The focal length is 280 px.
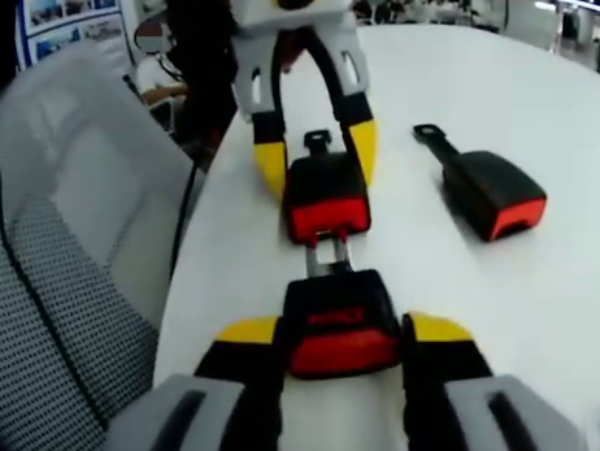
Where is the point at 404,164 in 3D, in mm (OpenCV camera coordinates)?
(88, -51, 217)

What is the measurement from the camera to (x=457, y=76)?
14.64 inches

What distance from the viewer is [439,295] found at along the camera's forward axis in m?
0.130

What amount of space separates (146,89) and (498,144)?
77.71 inches

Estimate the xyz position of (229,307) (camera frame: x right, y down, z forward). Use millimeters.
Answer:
(-42, 48, 152)

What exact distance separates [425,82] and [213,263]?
401 millimetres

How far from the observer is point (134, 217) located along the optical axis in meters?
0.187

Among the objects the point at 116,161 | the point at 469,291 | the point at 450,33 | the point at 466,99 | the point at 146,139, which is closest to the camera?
the point at 469,291

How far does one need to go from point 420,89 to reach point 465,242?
11.62 inches

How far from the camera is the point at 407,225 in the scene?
0.169m

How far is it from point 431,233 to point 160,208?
21.2cm

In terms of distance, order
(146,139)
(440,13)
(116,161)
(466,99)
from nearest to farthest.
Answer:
(116,161) → (146,139) → (466,99) → (440,13)

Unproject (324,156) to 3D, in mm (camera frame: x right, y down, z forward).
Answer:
(17, -50, 194)

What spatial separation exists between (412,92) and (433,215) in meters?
0.252

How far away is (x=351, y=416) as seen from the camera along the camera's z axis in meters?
0.098

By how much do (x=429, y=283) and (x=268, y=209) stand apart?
0.126m

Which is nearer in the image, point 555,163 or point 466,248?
point 466,248

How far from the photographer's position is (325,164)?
18.5 centimetres

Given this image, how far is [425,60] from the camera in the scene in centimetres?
46.1

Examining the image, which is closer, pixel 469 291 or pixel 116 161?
pixel 469 291

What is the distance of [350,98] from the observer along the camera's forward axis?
0.572 ft

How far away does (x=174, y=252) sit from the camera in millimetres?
197

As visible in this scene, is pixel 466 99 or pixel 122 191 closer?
pixel 122 191
